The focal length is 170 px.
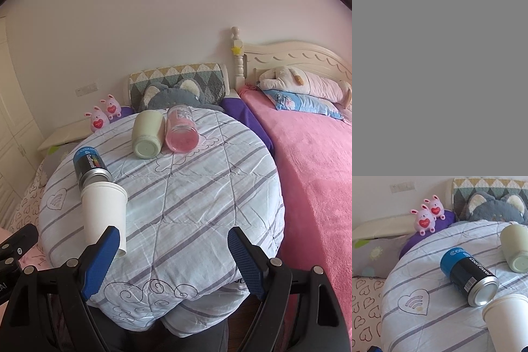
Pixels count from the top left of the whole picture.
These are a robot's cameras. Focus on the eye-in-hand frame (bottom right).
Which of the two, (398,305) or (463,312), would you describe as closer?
(463,312)

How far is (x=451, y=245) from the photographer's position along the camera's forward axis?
465 mm

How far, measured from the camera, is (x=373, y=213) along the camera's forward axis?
168.1 centimetres

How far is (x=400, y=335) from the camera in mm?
256

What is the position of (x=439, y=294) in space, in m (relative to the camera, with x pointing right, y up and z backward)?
(0.000, -0.058, -0.316)

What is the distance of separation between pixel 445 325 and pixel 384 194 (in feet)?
5.251

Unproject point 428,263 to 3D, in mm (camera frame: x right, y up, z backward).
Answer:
(-28, 3, -406)

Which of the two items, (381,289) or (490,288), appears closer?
(490,288)

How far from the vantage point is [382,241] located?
121.8cm

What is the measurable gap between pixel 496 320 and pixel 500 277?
15.2 cm

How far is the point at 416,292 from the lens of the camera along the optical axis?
32.8 centimetres

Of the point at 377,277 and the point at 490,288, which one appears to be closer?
the point at 490,288

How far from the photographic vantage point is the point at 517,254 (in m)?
0.309

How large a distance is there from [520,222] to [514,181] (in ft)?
1.262

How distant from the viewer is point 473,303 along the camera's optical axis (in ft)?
0.867

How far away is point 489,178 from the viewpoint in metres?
1.091

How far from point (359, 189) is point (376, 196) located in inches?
9.79
